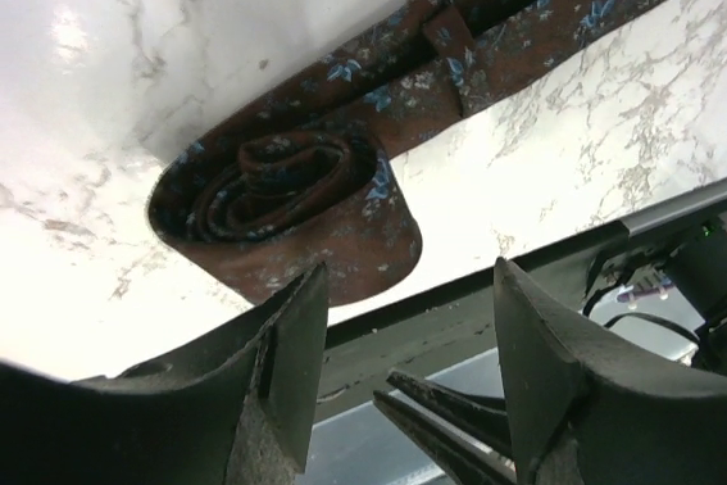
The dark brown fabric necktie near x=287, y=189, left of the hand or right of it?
Left.

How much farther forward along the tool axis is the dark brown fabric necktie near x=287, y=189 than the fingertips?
~33mm.

